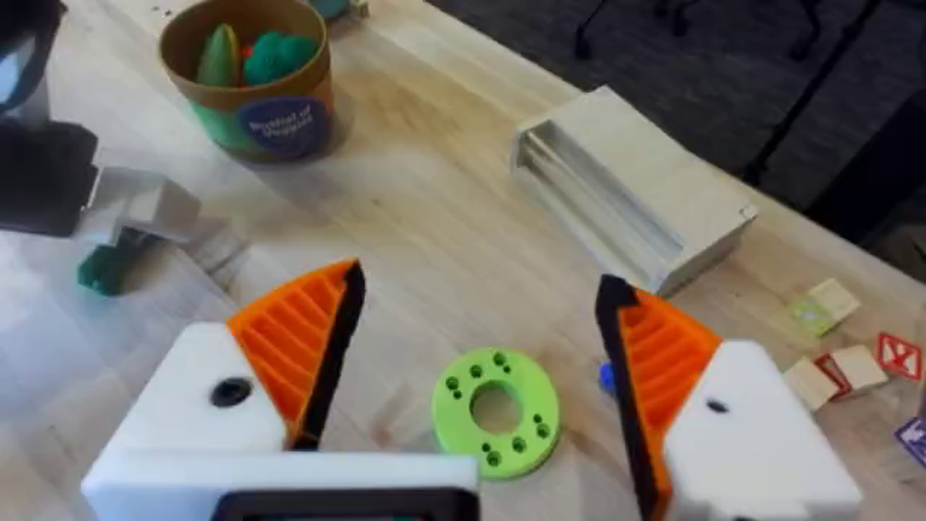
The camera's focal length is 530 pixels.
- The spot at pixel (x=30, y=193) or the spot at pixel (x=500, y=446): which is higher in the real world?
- The spot at pixel (x=30, y=193).
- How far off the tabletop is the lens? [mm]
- 376 millimeters.
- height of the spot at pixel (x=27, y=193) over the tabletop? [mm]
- 142 millimeters.
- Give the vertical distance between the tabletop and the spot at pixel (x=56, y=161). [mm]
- 148 millimeters.
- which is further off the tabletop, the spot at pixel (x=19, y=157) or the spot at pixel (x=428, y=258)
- The spot at pixel (x=19, y=157).
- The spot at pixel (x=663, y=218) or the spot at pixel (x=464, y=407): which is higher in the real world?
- The spot at pixel (x=663, y=218).
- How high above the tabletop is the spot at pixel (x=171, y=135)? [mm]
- 0 millimeters.
